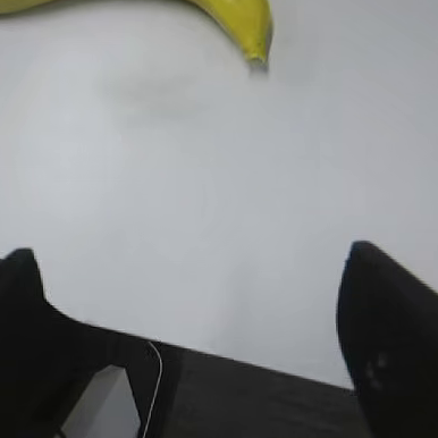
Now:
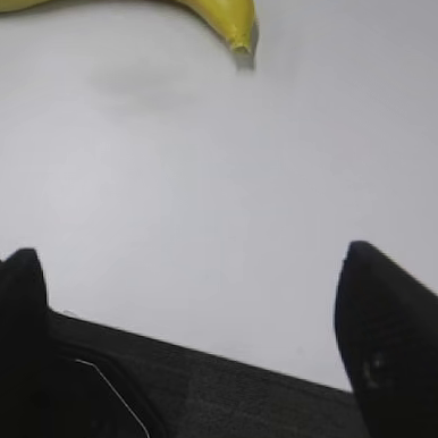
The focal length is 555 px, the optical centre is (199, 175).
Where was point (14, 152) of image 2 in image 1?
[27, 168]
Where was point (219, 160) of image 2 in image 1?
[234, 173]
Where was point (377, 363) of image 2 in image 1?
on the gripper
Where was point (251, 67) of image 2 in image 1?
[266, 71]
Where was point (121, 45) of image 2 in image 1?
[131, 50]
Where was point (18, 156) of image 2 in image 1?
[32, 172]
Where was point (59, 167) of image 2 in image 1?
[74, 183]
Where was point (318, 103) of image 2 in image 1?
[334, 111]
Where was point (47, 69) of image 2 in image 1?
[54, 78]
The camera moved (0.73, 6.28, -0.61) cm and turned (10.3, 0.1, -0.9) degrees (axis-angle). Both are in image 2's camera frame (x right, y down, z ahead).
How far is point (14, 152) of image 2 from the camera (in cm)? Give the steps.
Same point in image 1: (27, 168)
Lens distortion: small
With the camera's turn undone = (27, 168) rotated by (-10.3, -0.1, 0.9) degrees = (23, 266)
Shift in y = 266 - 152 = 114 px
Pixels from centre = 266 - 175 = 91 px
Depth = (focal length × move down - pixels from centre × move ahead) / shift = (555 × 6.28 - 91 × (-0.61)) / 114 = (3485.4 - (-55.51)) / 114 = 3540.91 / 114 = 31.1 cm
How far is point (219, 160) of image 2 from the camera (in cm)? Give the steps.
Same point in image 1: (234, 173)
Lens distortion: small
With the camera's turn undone = (234, 173) rotated by (-10.3, -0.1, 0.9) degrees = (233, 274)
Shift in y = 274 - 160 = 114 px
Pixels from centre = 274 - 175 = 99 px
Depth = (focal length × move down - pixels from centre × move ahead) / shift = (555 × 6.28 - 99 × (-0.61)) / 114 = (3485.4 - (-60.39)) / 114 = 3545.79 / 114 = 31.1 cm
